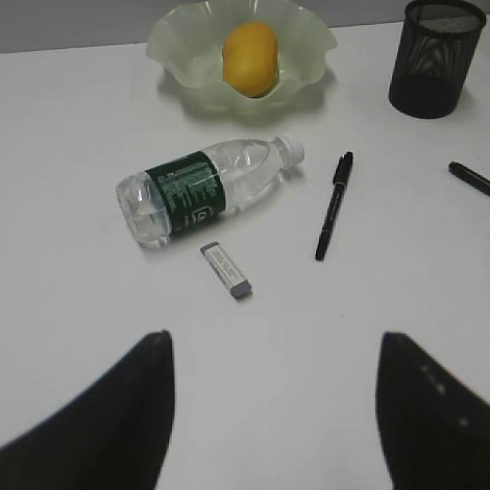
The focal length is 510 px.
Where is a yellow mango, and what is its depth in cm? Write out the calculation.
Pixel: (249, 46)
Opposite edges: (223, 59), (276, 59)
Apparent span = 276 - 223 = 53 px
True span ~ 5.9 cm
Depth = focal length * true span / apparent span = 510 * 5.9 / 53 = 56.8 cm
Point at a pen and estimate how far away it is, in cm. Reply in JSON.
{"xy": [484, 185], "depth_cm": 49.5}
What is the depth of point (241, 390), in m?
0.362
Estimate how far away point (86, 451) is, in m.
0.072
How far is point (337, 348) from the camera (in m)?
0.384
